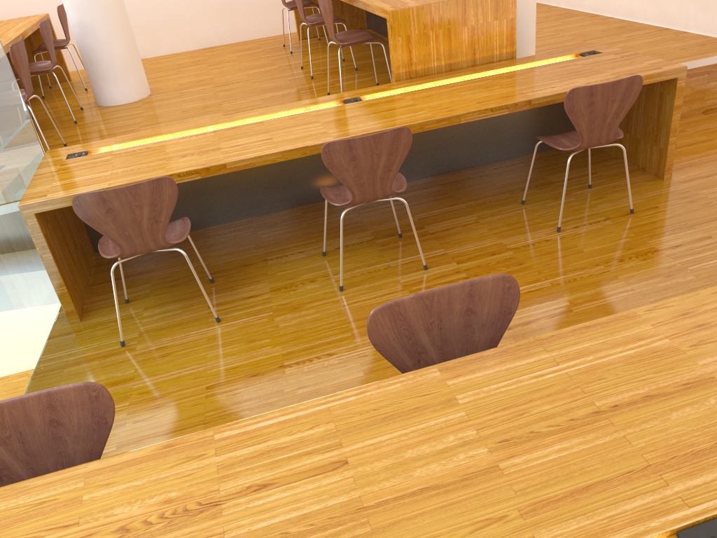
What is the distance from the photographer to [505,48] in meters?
3.62

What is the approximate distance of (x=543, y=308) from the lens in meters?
2.52

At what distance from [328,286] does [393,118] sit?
0.85 metres

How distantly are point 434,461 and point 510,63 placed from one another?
9.72 ft

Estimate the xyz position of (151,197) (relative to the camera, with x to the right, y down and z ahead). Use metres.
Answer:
(-0.80, -0.28, 2.39)

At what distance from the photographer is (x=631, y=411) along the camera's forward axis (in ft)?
3.91

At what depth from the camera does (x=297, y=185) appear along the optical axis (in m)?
3.61

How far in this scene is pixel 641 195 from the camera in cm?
328

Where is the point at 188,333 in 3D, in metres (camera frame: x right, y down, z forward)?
(-0.73, 0.28, 2.67)

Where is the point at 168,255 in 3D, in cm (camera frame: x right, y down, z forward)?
(-102, -7, 334)

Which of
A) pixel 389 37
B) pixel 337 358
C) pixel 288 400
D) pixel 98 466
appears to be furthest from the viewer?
pixel 389 37

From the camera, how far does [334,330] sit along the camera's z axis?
2.57 meters

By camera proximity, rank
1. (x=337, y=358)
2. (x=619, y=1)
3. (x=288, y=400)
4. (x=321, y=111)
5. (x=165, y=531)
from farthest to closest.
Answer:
1. (x=619, y=1)
2. (x=321, y=111)
3. (x=337, y=358)
4. (x=288, y=400)
5. (x=165, y=531)

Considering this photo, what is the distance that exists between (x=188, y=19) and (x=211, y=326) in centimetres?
480

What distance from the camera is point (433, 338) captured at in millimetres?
1517

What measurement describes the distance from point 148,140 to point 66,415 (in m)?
2.11

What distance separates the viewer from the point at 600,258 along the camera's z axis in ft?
9.16

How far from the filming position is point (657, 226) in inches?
117

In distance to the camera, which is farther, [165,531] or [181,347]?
[181,347]

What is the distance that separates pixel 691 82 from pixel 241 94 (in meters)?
3.11

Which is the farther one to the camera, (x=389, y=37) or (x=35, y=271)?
(x=389, y=37)

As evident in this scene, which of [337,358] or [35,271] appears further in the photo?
[35,271]

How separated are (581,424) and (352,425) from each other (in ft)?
1.45
